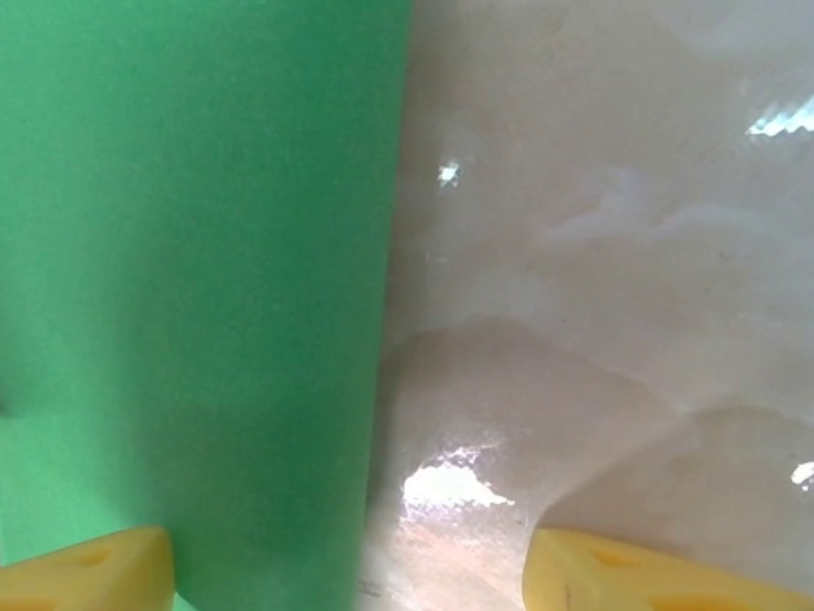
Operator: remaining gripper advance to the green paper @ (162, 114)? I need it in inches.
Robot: 0.3 in.
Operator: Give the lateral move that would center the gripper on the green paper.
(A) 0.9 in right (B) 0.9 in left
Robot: B
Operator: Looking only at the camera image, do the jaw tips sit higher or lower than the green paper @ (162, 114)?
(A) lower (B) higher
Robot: A
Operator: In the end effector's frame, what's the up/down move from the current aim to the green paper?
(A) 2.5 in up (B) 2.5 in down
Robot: A
